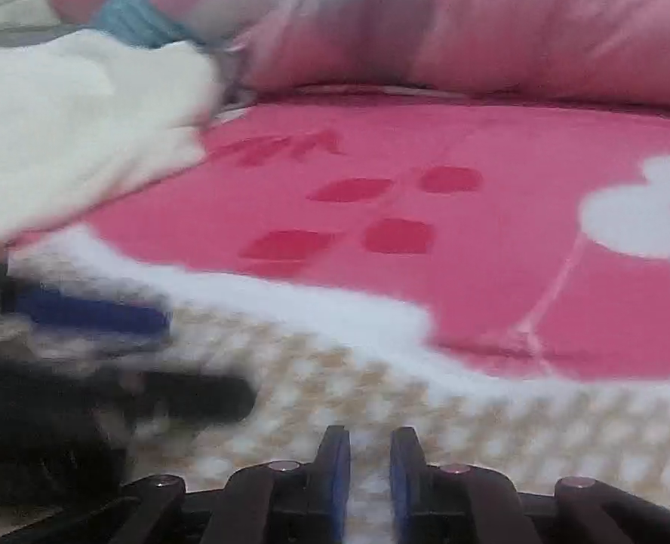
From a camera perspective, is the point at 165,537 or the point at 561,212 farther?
the point at 561,212

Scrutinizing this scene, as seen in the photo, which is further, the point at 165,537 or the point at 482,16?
the point at 482,16

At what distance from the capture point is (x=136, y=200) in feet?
1.50

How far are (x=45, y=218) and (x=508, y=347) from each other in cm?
36.3

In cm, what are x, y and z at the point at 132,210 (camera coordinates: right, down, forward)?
(-16.6, -5.2, 44.2)

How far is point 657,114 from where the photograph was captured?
1.544ft

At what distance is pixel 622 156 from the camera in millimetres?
405

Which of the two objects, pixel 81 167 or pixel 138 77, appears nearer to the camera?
pixel 81 167

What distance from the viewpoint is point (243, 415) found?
158 millimetres

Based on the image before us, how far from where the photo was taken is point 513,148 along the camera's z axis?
44.2cm

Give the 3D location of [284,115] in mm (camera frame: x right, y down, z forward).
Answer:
(-56, -170, 597)

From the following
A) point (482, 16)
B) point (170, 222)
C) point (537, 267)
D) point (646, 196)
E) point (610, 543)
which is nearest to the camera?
point (610, 543)

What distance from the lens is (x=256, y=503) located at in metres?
0.08

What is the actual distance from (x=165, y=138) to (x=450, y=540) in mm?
488

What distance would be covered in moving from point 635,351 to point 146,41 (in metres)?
0.65

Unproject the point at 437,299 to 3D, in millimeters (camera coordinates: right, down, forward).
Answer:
(53, 14, 291)

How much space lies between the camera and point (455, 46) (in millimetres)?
514

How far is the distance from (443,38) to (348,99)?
13.9 cm

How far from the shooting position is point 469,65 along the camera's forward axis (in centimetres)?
52.4

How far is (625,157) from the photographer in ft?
1.32

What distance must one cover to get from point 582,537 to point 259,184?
1.344 feet

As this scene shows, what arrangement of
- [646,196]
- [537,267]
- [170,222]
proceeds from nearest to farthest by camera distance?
[537,267] < [646,196] < [170,222]

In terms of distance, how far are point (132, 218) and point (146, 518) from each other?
38.5 cm
